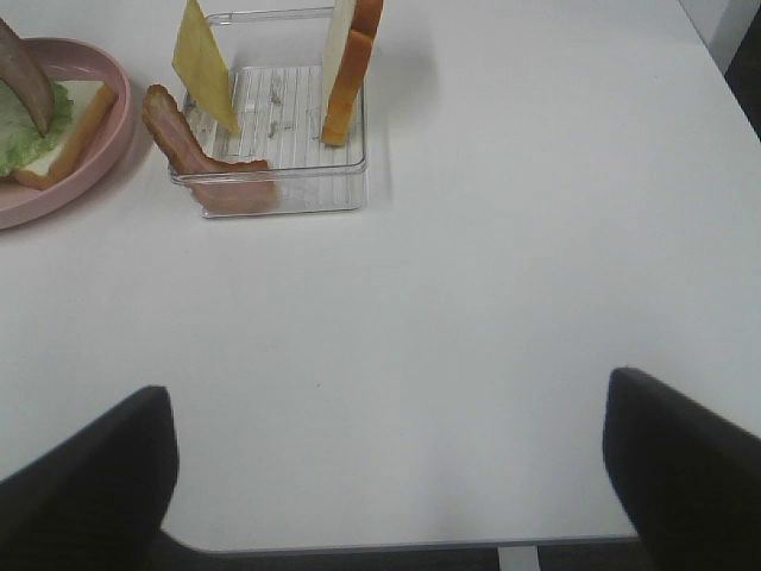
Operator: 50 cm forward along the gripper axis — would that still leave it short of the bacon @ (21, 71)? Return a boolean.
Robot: False
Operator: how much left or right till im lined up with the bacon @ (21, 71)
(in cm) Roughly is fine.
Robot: 25 cm left or so.
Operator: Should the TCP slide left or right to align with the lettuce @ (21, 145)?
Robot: For the lettuce @ (21, 145), it's left.
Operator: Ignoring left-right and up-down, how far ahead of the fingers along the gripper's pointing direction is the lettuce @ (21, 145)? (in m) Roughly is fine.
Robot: About 0.35 m along the axis.
